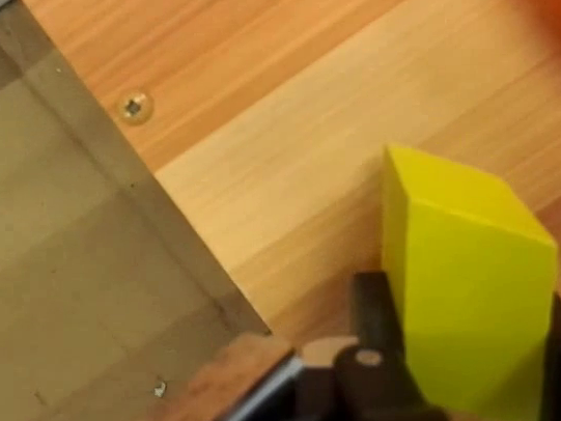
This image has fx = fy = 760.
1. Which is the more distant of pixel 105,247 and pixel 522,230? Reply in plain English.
Comparing how far pixel 105,247 and pixel 522,230 are from the camera, the farther is pixel 105,247.
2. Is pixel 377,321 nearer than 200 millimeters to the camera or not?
yes
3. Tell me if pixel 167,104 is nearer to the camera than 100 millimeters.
no
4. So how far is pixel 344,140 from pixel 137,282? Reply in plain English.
The distance separating pixel 344,140 and pixel 137,282 is roughly 124 millimeters.
